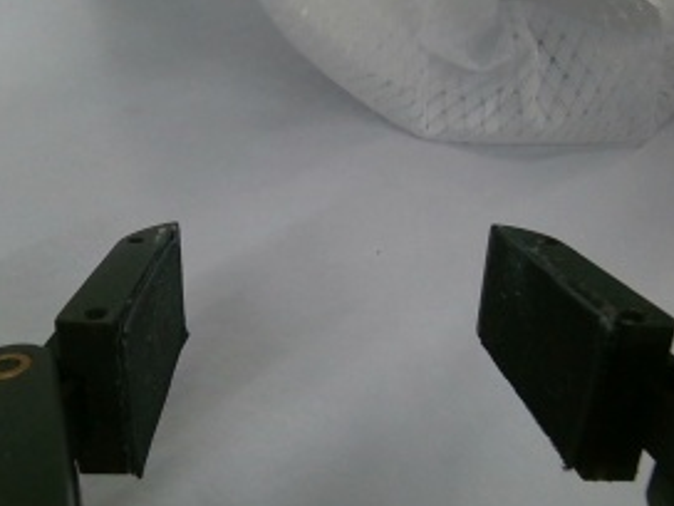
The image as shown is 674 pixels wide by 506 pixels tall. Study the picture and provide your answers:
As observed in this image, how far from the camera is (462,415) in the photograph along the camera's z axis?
5.73 inches

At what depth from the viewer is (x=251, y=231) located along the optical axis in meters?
0.15

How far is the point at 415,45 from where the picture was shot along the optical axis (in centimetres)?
19.7

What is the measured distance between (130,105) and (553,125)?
0.487ft

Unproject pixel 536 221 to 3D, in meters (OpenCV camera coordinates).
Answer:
(0.066, -0.010, 0.187)

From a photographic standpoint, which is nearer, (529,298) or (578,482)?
(529,298)

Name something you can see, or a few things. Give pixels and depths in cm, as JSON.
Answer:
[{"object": "bag", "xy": [526, 70], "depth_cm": 19.7}]

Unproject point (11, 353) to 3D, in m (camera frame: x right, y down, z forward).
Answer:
(-0.043, 0.013, 0.066)

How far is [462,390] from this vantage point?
0.15 m

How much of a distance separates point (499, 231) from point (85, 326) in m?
0.07

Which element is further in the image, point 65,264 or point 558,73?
point 558,73

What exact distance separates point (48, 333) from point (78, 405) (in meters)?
0.06

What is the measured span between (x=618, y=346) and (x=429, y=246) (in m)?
0.09

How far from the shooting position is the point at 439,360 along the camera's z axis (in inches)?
5.91

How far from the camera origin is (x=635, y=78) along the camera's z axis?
0.21 m

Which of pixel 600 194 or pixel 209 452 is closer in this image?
pixel 209 452

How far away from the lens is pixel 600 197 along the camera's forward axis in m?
0.20

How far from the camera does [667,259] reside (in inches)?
7.92
